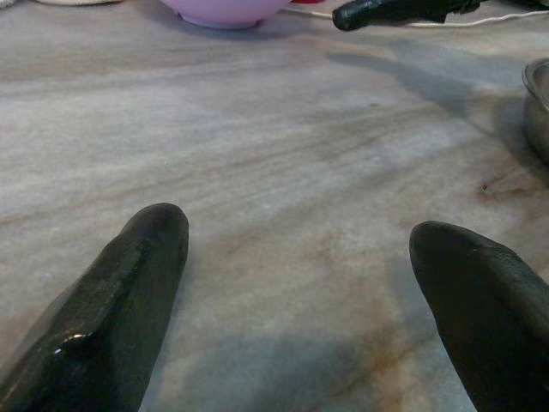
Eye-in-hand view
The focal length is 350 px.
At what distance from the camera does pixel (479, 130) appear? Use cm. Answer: Depth: 20.0 cm.
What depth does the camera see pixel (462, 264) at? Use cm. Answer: Somewhere near 7.6 cm.
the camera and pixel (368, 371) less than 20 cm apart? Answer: yes
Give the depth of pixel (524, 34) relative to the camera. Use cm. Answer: 37.1 cm, roughly.
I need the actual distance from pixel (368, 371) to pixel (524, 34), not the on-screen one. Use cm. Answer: The distance is about 43.6 cm.
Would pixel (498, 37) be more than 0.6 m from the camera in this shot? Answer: no
